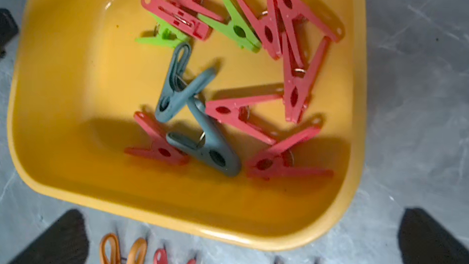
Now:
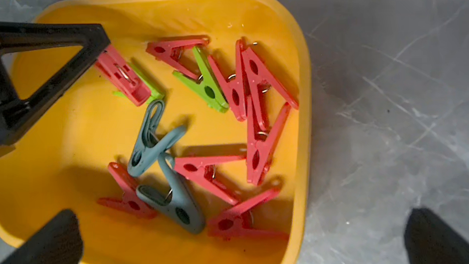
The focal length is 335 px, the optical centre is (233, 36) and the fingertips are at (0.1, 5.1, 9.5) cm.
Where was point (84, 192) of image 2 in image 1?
[110, 143]
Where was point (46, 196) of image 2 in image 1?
[70, 148]
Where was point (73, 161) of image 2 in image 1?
[95, 114]
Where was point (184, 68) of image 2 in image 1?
[208, 11]
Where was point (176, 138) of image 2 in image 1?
[205, 82]
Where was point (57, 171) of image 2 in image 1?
[79, 124]
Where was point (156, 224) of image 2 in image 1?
[189, 169]
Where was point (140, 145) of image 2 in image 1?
[167, 90]
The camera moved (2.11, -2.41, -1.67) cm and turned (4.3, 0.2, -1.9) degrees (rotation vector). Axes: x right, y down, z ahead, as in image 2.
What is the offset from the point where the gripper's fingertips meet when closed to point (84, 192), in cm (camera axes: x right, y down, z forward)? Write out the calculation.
Match in image 1: (110, 143)
Lens distortion: small, but non-square pixels can throw off triangulation
Estimated depth ≈ 28.3 cm
Right of the camera ≈ -12.7 cm
Down from the camera ≈ 12.3 cm
From the fingertips = (right, down, depth) - fingertips = (-12.7, 12.3, 28.3) - (0.1, 5.1, 9.5) = (-12.8, 7.2, 18.8) cm
Between the fingers? no
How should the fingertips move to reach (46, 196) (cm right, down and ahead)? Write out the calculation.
Match in image 1: (70, 148)
Lens distortion: small, but non-square pixels can throw off triangulation
Estimated depth ≈ 26.6 cm
Right of the camera ≈ -15.0 cm
Down from the camera ≈ 11.8 cm
From the fingertips = (right, down, depth) - fingertips = (-15.0, 11.8, 26.6) - (0.1, 5.1, 9.5) = (-15.1, 6.7, 17.1) cm
Between the fingers? no
